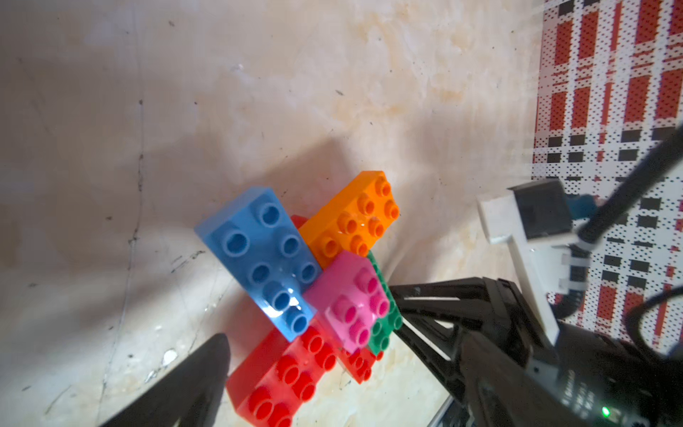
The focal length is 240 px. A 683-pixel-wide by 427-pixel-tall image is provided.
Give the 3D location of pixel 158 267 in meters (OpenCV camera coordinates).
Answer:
(-0.085, 0.024, 0.109)

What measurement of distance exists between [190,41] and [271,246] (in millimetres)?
94

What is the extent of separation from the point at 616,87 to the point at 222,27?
0.631 m

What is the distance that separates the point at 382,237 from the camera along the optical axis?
209mm

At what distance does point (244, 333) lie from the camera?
138 millimetres

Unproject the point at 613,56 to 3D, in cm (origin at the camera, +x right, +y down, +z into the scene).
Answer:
(47.1, -25.3, 41.6)

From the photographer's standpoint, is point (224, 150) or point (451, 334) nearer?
point (224, 150)

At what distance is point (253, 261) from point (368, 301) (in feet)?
0.175

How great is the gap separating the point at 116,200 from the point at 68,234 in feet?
0.060

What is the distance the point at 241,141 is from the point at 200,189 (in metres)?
0.030

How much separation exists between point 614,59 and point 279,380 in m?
0.670

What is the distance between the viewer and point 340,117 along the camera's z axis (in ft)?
0.541

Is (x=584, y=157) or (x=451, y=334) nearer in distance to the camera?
(x=451, y=334)

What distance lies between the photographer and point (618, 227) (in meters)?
0.449

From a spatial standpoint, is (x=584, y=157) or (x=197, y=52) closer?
(x=197, y=52)

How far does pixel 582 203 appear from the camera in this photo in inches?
5.80

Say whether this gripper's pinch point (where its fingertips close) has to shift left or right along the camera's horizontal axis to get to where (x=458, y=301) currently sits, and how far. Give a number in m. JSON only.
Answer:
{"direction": "right", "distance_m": 0.085}

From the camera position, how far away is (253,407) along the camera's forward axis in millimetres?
101

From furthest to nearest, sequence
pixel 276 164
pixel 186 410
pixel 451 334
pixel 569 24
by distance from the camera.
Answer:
pixel 569 24
pixel 451 334
pixel 276 164
pixel 186 410

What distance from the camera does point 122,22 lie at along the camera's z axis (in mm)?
93

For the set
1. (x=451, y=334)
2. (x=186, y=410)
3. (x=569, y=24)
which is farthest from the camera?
(x=569, y=24)

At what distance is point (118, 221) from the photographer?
99mm

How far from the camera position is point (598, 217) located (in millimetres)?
137

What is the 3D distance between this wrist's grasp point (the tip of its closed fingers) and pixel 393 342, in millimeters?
167

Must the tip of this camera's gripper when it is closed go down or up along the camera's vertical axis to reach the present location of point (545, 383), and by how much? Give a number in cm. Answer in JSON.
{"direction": "down", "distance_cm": 3.6}

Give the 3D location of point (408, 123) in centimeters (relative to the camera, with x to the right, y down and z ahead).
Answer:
(5.7, -7.3, 21.4)

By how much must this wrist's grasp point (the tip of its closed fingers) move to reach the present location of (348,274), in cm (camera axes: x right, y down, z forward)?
(0.2, -2.3, 1.4)
